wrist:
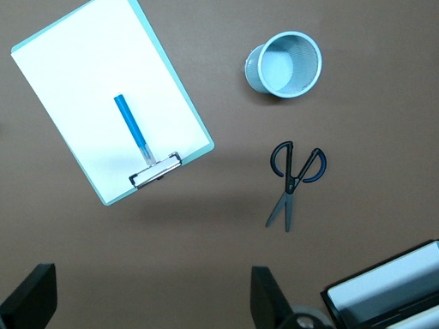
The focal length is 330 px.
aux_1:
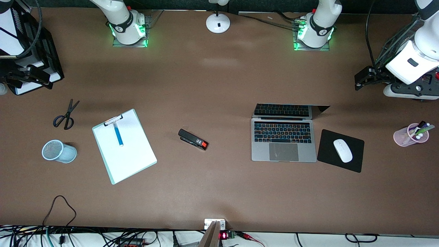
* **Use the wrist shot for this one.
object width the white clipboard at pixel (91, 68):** 22.2 cm
